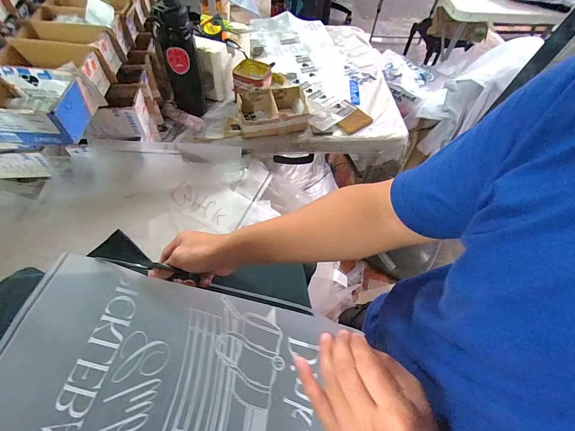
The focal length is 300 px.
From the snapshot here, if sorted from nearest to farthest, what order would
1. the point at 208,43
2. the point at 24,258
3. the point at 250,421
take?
1. the point at 250,421
2. the point at 24,258
3. the point at 208,43

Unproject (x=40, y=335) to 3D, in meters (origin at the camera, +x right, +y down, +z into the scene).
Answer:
(-0.354, 0.171, 0.424)

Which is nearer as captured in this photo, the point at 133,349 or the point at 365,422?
the point at 365,422

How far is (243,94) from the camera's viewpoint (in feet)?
2.57

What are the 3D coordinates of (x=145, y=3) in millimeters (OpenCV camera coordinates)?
(-351, -524, 730)

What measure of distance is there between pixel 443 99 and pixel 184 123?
863mm

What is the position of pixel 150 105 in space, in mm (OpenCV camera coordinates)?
(-309, -247, 664)

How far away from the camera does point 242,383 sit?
365mm

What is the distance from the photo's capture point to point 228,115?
2.735 ft

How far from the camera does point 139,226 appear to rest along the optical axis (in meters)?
0.65

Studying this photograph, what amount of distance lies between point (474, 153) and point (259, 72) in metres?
0.72

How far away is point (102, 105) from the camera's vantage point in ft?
1.86

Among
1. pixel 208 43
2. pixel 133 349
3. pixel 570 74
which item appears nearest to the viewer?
pixel 570 74

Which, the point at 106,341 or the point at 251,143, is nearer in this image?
the point at 106,341

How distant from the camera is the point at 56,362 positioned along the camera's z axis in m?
0.41

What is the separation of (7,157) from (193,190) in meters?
0.37

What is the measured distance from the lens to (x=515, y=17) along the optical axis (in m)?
1.36

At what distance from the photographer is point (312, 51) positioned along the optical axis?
1028 millimetres

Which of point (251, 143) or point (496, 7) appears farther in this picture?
point (496, 7)

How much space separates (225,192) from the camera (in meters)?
0.71

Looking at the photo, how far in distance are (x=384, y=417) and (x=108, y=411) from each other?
0.36m

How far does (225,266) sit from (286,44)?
905 millimetres

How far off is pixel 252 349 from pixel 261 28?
108.6 cm
